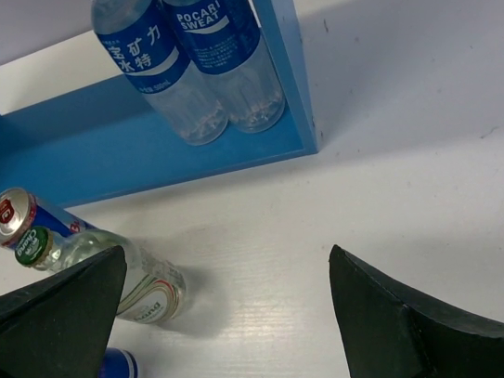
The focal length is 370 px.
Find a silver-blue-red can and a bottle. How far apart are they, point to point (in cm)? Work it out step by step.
Silver-blue-red can: at (15, 211), depth ≈ 30.6 cm
Bottle: at (129, 20), depth ≈ 28.2 cm
Gap across the image ≈ 18.1 cm
Depth gap = 30.6 − 28.2 = 2.4 cm
Straight-line distance = √(gap across the image² + depth gap²) = √(18.1² + 2.4²) = 18.3 cm
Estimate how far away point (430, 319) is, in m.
0.07
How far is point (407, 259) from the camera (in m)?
0.31
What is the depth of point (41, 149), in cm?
53.1
